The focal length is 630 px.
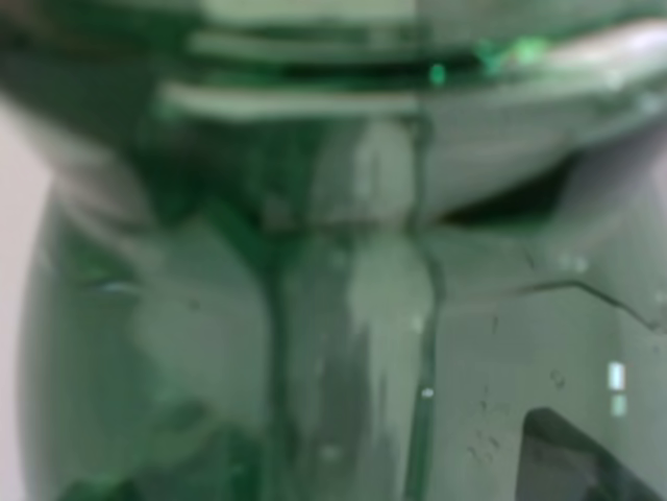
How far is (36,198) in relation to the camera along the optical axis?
8.14 inches

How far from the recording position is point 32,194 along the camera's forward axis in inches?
8.08

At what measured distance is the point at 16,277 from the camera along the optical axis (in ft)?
0.658
